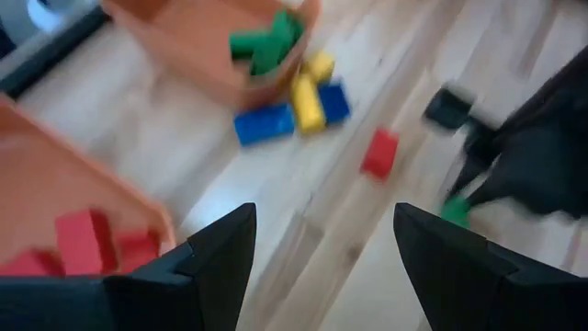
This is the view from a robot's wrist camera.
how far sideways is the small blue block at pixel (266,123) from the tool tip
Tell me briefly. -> Looks like 4.4 cm to the left.
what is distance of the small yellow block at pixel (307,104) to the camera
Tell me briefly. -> Roughly 33.4 cm from the viewpoint.
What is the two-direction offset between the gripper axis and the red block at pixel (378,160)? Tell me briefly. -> Go 8.0 cm to the right and 4.9 cm down.
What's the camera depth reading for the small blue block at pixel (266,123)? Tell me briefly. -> It's roughly 32.9 cm from the lens.
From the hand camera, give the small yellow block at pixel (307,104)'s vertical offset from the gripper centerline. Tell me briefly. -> You need 0.9 cm up.
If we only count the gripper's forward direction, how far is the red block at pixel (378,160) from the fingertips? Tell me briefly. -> Around 21.6 cm to go.
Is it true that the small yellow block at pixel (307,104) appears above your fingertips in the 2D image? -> Yes.
